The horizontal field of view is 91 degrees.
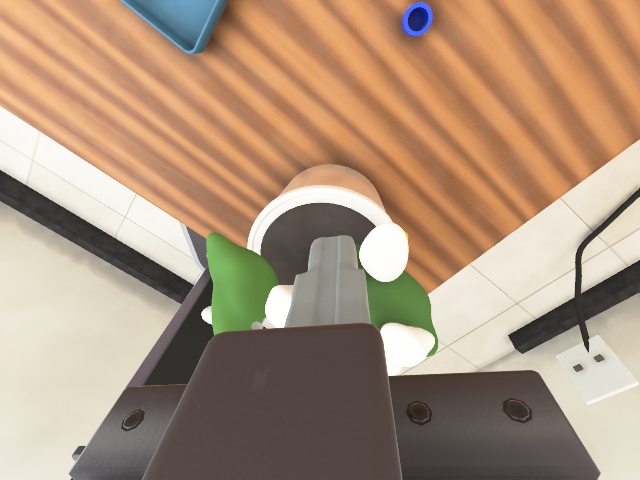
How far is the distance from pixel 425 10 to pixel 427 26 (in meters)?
0.014

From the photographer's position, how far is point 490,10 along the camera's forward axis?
321 mm

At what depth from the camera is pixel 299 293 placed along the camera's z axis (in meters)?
0.115

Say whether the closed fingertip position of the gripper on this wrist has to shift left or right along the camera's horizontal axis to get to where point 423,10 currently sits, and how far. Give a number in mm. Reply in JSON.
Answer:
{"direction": "right", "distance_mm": 97}

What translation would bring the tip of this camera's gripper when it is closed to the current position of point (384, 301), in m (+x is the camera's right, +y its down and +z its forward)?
(0.046, 0.042, 0.109)

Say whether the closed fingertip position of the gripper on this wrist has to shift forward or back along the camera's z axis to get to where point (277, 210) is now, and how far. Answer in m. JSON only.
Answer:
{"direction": "forward", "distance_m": 0.172}

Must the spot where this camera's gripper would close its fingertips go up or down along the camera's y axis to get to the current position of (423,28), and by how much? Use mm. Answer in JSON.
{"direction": "up", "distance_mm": 223}

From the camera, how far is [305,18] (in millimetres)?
339

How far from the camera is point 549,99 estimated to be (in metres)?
0.357

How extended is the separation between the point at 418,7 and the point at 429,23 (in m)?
0.018

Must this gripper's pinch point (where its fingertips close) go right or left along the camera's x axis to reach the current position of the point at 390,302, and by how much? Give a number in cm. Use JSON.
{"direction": "right", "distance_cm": 5.2}

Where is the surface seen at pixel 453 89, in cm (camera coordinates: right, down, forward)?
(15.2, -17.1, 36.1)

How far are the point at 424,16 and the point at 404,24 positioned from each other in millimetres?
28

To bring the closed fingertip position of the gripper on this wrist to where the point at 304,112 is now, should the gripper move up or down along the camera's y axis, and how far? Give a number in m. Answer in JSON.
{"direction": "up", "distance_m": 0.167}

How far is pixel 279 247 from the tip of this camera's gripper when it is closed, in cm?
20.1

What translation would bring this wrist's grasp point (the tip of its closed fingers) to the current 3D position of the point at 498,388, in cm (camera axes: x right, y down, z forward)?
(2.8, 1.9, -9.5)

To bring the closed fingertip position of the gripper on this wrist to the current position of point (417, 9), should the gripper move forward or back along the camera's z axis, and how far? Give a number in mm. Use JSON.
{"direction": "forward", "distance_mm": 167}

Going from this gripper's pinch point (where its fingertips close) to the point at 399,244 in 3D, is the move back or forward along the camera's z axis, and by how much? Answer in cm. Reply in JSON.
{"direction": "forward", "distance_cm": 7.4}

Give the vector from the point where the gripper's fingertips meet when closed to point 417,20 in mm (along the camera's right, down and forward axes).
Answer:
(93, -238, 171)

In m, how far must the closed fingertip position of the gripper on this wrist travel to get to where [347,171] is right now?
0.259
